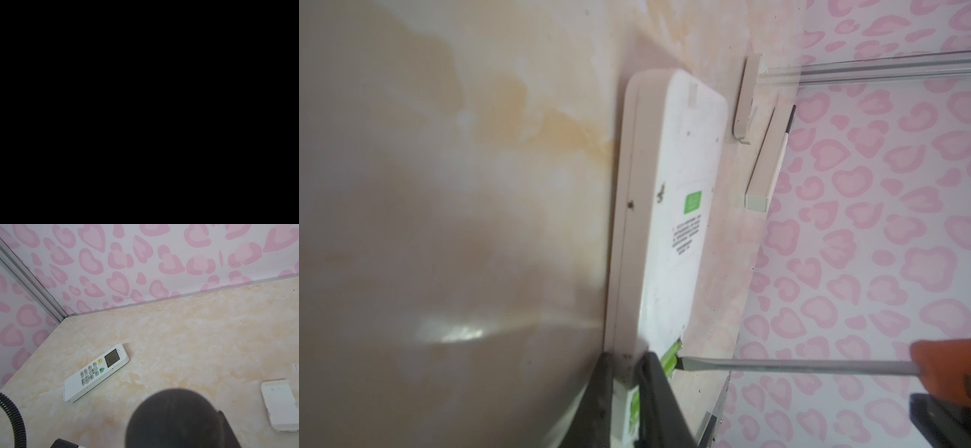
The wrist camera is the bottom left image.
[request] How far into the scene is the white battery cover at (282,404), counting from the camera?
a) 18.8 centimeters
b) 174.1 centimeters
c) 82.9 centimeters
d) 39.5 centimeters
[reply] a
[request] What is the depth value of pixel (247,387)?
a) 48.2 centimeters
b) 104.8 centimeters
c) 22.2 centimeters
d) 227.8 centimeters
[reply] c
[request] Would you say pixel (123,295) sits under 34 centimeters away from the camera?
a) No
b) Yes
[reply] a
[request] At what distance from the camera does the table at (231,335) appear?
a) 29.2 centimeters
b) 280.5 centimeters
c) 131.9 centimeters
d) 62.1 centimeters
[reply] a
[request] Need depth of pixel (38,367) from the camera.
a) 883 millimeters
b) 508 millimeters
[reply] b
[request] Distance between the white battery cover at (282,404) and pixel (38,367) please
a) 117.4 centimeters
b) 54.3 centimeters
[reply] b
